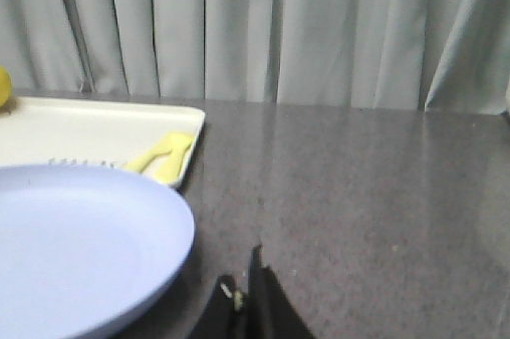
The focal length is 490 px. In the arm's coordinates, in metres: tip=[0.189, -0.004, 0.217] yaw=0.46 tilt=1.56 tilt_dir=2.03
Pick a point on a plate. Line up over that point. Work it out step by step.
Plate: at (42, 258)
Spot straight below the gripper: below the image
Gap right in the image ≈ -0.136 m
Gap up in the image ≈ 0.200 m
Image right, in the arm's axes = (cos(yaw), sin(yaw)) = (cos(0.46), sin(0.46)) = (0.896, 0.444)
Image up, in the arm's axes = (-sin(yaw), cos(yaw)) = (-0.444, 0.896)
Move = gap right * image right + gap up * image up = -0.136 * (0.896, 0.444) + 0.200 * (-0.444, 0.896) = (-0.211, 0.119) m
New position = tip + move = (0.189, -0.004) + (-0.211, 0.119) = (-0.022, 0.115) m
Length of the move = sqrt((-0.211)^2 + 0.119^2) = 0.242 m
Already lined up (within 0.02 m)? 0.242 >= 0.02, so no
